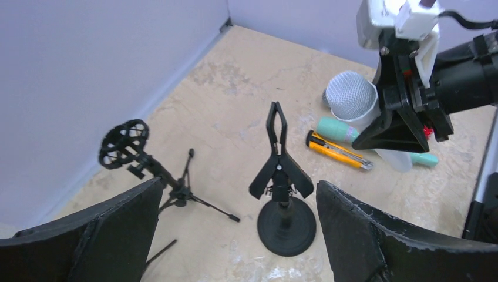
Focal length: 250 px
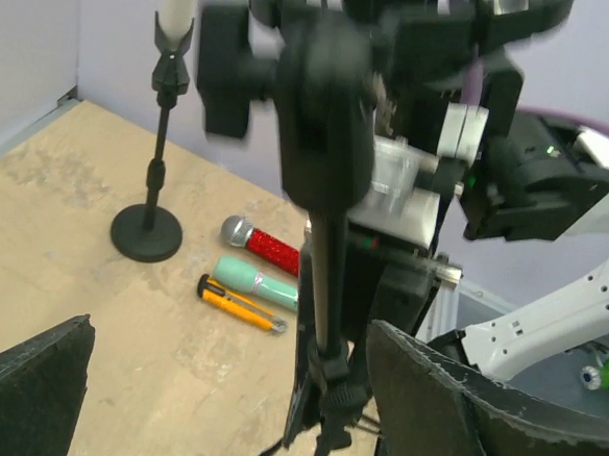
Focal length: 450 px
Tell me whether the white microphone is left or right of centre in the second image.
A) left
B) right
A
